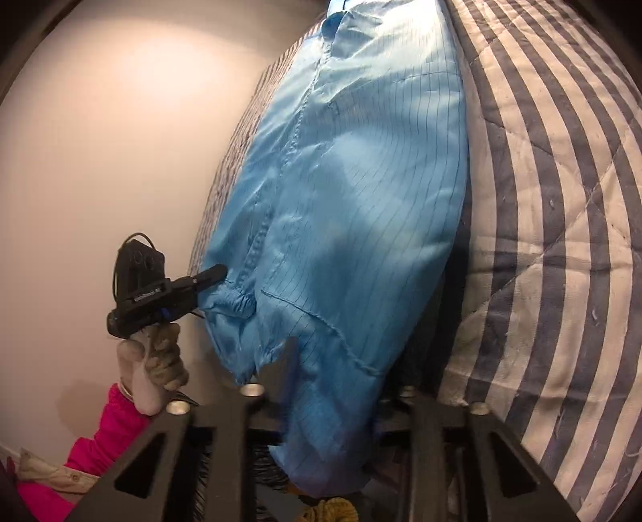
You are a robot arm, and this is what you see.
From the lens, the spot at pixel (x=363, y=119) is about 12.7 cm away.
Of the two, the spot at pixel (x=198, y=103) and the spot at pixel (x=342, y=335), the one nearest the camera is the spot at pixel (x=342, y=335).
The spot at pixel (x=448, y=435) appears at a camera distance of 6.1 cm.
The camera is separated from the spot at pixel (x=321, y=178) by 14.4 cm.
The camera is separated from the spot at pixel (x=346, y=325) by 10.3 cm.
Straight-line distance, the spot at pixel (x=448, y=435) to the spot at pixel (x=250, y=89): 84.0 cm.
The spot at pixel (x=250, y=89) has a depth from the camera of 57.1 cm.
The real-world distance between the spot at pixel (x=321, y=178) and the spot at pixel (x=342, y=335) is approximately 9.5 cm.
